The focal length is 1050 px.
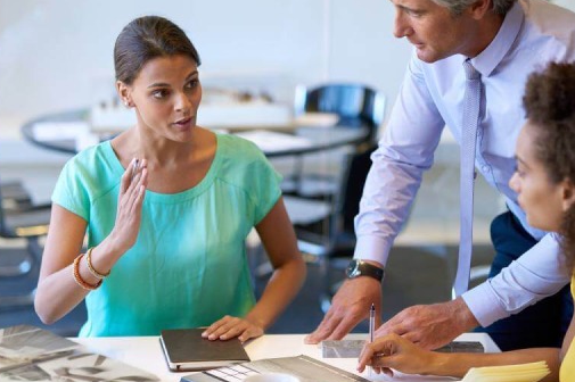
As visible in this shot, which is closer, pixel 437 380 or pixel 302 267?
pixel 437 380

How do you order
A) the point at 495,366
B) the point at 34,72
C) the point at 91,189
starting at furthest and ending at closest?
the point at 34,72 → the point at 91,189 → the point at 495,366

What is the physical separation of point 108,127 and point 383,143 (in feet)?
7.31

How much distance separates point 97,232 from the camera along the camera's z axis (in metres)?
2.29

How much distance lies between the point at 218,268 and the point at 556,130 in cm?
99

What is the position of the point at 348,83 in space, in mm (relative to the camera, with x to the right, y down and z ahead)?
(298, -522, 5101)

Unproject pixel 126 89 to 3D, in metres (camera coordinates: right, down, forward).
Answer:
(-0.36, -0.23, 2.31)

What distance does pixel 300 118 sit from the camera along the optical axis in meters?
4.97

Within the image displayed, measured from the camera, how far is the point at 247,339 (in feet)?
6.65

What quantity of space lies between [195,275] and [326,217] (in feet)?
7.36

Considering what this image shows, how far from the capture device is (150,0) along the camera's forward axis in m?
5.49

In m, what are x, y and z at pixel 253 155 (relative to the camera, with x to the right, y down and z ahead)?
(-0.08, -0.08, 2.42)

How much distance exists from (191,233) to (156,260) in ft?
0.33

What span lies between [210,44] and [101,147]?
3341 millimetres

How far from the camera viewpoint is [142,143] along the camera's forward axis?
2.33 meters

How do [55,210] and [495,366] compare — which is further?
[55,210]

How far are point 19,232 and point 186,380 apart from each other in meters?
2.74

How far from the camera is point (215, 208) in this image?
2.34m

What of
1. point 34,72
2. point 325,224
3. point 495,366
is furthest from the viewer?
point 34,72

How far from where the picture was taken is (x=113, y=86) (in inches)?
214

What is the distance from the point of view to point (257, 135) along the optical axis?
467cm

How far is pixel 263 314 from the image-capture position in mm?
2293

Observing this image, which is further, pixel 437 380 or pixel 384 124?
pixel 384 124
